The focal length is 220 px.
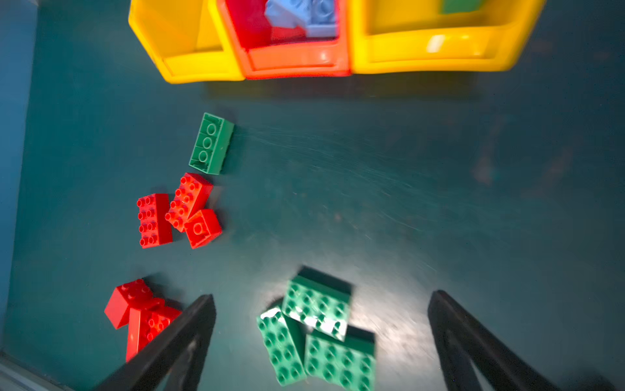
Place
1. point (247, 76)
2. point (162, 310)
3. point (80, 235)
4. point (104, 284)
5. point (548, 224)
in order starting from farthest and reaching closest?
point (80, 235)
point (104, 284)
point (162, 310)
point (247, 76)
point (548, 224)

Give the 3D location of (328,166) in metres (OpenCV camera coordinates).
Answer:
(0.017, -0.017, 0.236)

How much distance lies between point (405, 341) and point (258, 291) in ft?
0.519

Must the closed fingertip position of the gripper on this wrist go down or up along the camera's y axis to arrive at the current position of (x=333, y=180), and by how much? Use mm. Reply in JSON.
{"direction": "up", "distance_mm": 53}

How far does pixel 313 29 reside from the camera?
207 mm

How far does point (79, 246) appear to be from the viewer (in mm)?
365

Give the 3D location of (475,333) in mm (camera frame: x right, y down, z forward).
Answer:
(51, 44, 69)

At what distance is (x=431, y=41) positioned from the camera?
6.78 inches

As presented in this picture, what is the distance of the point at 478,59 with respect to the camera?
170 millimetres

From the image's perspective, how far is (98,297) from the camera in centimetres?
34.1

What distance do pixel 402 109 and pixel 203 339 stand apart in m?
0.223

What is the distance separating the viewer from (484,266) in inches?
7.35

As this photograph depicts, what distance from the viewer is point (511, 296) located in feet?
0.589

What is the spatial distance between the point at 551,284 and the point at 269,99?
0.309m

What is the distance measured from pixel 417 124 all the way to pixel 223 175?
22.9 centimetres

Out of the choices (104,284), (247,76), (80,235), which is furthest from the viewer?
(80,235)

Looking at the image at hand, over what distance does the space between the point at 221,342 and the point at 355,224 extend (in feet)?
0.701

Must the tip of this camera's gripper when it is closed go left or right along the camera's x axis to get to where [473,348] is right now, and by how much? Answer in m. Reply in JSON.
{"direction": "right", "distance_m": 0.052}

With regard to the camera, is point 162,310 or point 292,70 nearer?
point 292,70

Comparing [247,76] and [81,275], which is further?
[81,275]

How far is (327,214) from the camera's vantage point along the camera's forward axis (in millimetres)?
233

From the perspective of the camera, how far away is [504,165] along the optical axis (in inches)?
7.36

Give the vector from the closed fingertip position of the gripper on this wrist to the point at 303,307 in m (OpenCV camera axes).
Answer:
(-0.008, 0.064, 0.122)

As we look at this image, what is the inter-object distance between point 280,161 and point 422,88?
0.162 m

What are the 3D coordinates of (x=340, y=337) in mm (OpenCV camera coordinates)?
(26, 135, 205)

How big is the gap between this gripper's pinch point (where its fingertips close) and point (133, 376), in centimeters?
5.9

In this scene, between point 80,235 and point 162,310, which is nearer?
point 162,310
